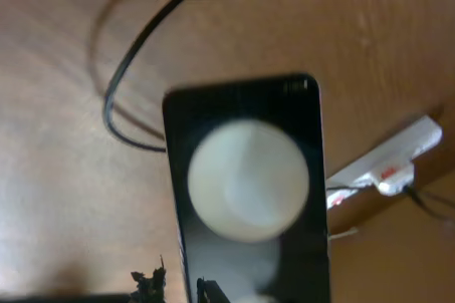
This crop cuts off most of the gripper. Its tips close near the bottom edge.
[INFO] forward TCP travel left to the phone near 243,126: 7.5 centimeters
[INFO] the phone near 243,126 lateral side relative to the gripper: right
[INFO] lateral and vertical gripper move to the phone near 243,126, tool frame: right by 2.6 centimeters and up by 2.9 centimeters
